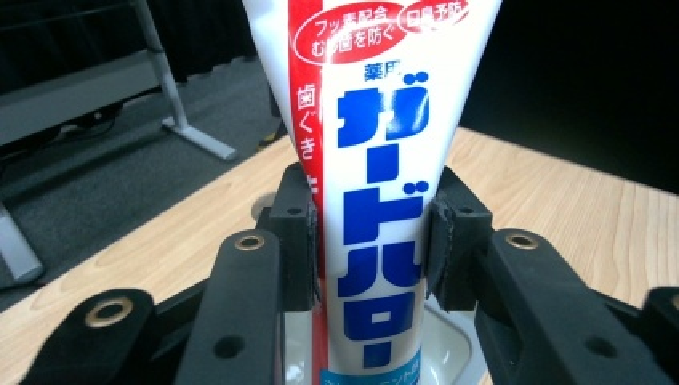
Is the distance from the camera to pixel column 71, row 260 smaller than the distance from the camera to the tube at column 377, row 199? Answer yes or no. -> No
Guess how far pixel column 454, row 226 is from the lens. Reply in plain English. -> Measured from the camera, pixel column 454, row 226 is 7.9 centimetres away.
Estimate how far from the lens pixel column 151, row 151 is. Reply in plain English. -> The camera is separated from pixel column 151, row 151 by 150.0 centimetres.
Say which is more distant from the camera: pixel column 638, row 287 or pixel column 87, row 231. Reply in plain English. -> Comparing how far pixel column 638, row 287 and pixel column 87, row 231 are from the camera, the farther is pixel column 87, row 231.
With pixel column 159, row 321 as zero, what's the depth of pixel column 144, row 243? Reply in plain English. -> Along the optical axis, pixel column 144, row 243 is offset behind pixel column 159, row 321 by 24.2 centimetres.
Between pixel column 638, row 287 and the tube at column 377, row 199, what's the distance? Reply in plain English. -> Straight-line distance, pixel column 638, row 287 to the tube at column 377, row 199: 29.5 centimetres.
